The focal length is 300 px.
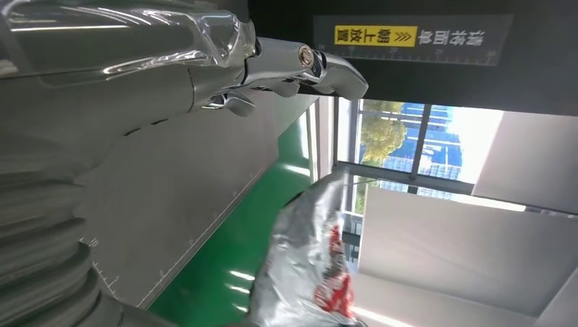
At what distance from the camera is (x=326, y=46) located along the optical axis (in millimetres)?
332
